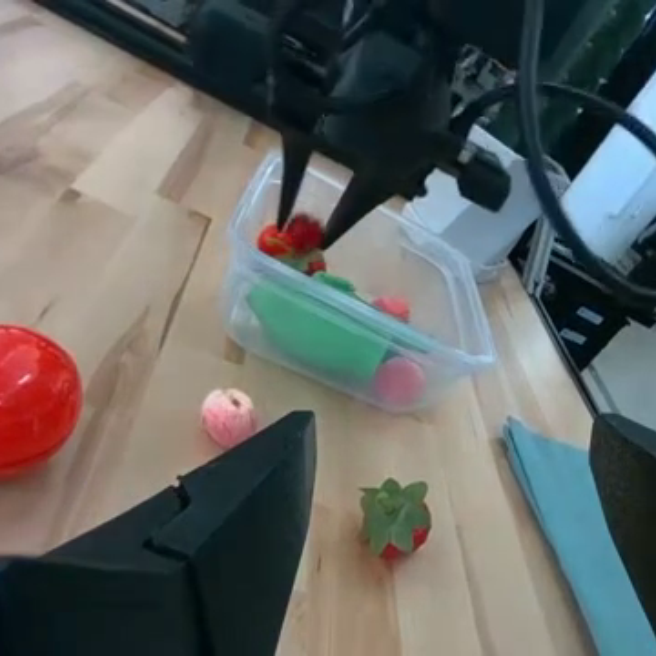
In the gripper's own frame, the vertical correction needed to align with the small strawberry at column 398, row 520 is 12 cm down.
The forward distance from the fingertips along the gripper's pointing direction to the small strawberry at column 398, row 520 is 14 cm.
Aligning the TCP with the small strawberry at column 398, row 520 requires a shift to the left.
